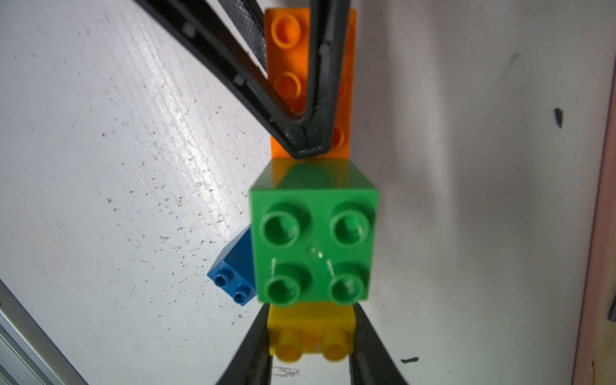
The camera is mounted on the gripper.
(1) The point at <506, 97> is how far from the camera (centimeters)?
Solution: Roughly 13.6 cm.
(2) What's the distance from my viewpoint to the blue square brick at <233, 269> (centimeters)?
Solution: 13.4 cm or so.
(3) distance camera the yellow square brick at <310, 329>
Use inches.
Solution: It's 3.1 in away.
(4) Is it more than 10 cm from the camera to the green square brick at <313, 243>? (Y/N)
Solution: N
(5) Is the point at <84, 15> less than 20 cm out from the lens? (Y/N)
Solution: Y
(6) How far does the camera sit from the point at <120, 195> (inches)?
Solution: It's 5.9 in away.
